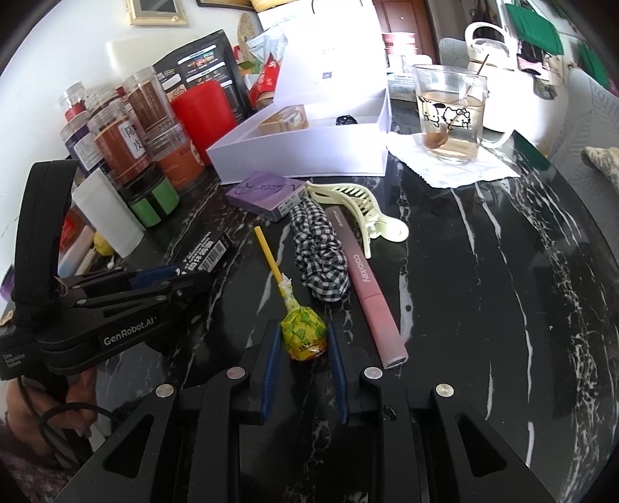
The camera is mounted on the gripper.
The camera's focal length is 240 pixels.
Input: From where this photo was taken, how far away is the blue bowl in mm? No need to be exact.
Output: Not in this picture
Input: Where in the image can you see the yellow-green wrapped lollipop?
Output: (303, 332)
